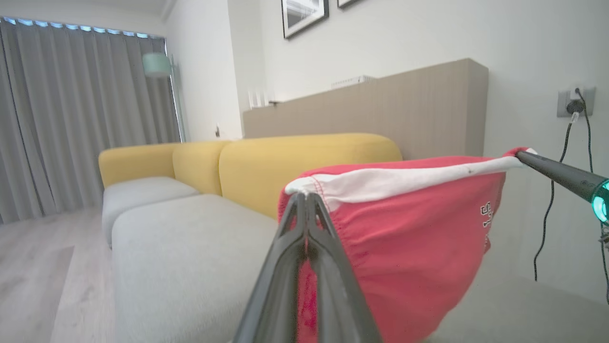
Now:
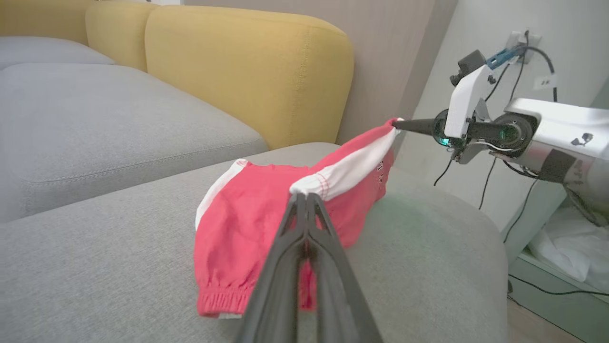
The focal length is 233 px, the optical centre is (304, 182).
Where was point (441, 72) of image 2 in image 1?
[496, 143]
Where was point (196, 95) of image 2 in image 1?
[264, 211]
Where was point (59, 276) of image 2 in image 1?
out of view
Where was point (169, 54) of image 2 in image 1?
[239, 179]
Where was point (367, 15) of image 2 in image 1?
[404, 116]
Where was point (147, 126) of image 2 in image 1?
[233, 264]
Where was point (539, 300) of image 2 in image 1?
out of view
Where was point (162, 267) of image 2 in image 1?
out of view
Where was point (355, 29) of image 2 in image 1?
[395, 129]
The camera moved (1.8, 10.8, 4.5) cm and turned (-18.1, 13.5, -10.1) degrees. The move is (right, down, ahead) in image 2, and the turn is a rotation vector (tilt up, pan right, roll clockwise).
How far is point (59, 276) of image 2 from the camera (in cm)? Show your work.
Same point in image 1: out of view, so can't triangulate
Depth ≈ 18.9 cm
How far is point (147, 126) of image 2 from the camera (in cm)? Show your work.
Same point in image 1: (233, 264)
Lens distortion: small
Without the rotation = (233, 264) rotated by (18.1, -13.5, 10.1) degrees = (165, 173)
Disparity in y = 173 - 126 = 47 px
Pixels from centre = 173 - 182 = -9 px
Depth = (focal length × move down - pixels from centre × move ahead) / disparity = (233 × 10.8 - (-9) × 4.5) / 47 = (2516.4 - (-40.5)) / 47 = 2556.9 / 47 = 54.4 cm
